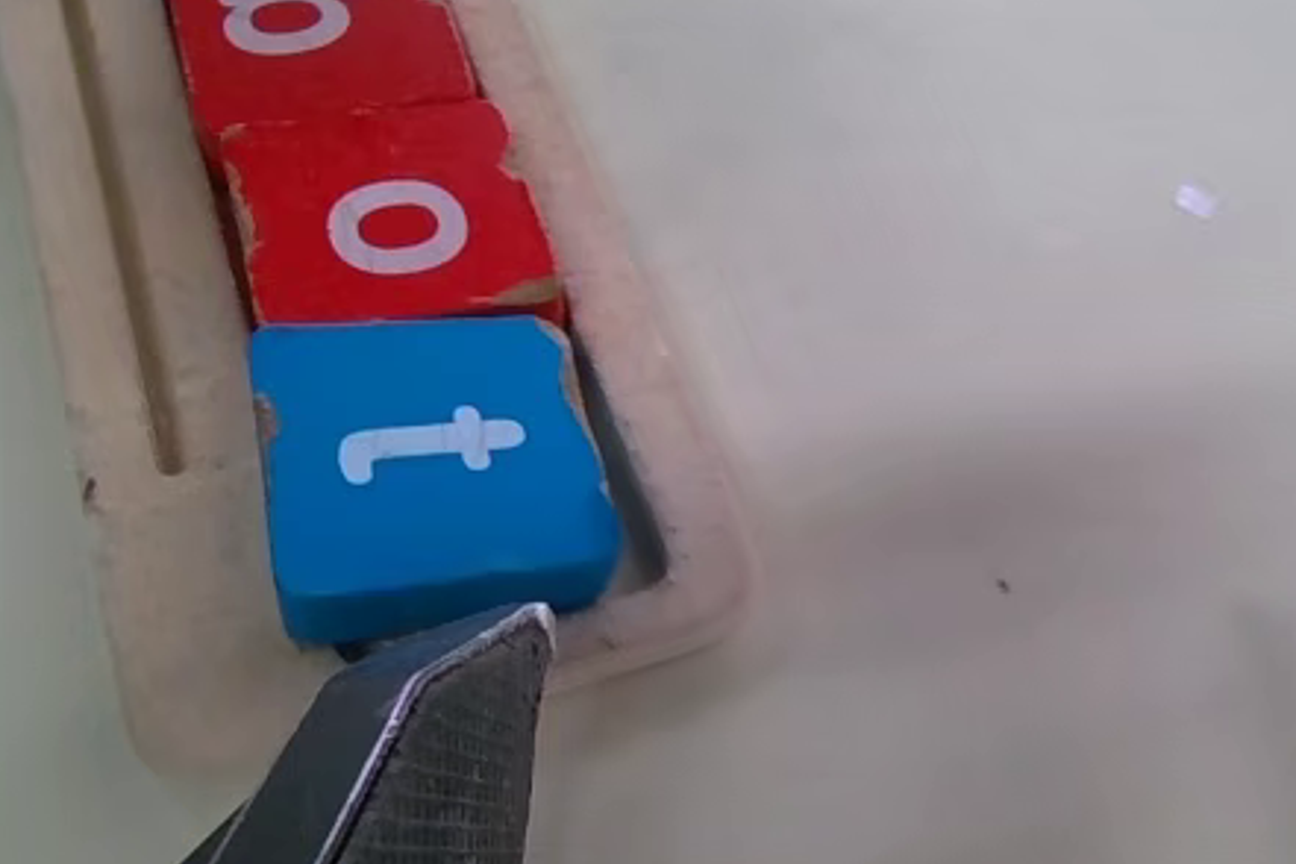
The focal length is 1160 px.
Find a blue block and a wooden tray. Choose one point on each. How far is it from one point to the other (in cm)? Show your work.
Blue block: pixel (427, 459), depth ≈ 10.8 cm
Wooden tray: pixel (142, 289), depth ≈ 12.0 cm
Difference across the image ≈ 3.9 cm
Depth difference = 12.0 - 10.8 = 1.2 cm
Distance = √(difference across the image² + depth difference²) = √(3.9² + 1.2²) = 4.1 cm
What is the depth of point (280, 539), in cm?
10.1
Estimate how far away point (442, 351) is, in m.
0.115
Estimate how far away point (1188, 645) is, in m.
0.124
